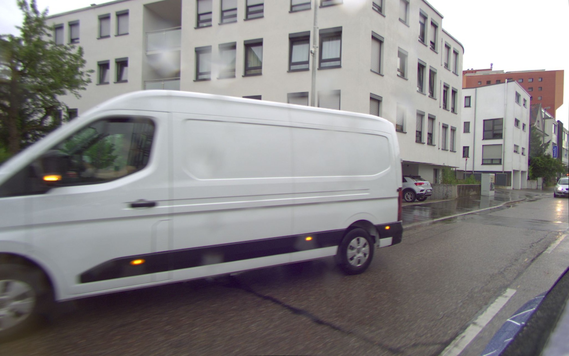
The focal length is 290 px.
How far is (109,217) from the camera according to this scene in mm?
2926

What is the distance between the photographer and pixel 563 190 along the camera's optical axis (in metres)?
22.8

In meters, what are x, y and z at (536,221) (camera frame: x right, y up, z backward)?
(8.80, -1.54, -10.14)

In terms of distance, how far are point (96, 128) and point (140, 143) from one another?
422mm

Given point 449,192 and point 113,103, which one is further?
point 449,192

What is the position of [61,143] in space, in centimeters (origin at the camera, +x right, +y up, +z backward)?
(-211, 29, -283)

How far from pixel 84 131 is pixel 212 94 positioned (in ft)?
4.63

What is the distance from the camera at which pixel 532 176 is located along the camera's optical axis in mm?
38064

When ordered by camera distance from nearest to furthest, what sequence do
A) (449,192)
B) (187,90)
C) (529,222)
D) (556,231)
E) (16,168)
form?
(16,168), (187,90), (556,231), (529,222), (449,192)

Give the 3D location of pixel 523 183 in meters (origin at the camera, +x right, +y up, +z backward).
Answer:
(28.47, -1.04, -34.46)

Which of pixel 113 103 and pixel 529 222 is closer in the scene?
pixel 113 103

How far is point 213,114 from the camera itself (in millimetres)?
3514

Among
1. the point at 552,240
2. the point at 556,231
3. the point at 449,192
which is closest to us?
the point at 552,240

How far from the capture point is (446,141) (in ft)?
70.2

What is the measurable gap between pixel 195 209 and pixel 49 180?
135 cm

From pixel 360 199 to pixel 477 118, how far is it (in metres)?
37.5

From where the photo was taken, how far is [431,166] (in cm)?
2076

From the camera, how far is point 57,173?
271 centimetres

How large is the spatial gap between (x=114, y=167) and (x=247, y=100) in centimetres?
174

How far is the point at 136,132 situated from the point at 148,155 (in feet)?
0.82

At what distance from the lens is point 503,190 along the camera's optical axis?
2544 centimetres

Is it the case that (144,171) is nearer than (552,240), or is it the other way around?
(144,171)

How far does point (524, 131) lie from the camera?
3434 centimetres
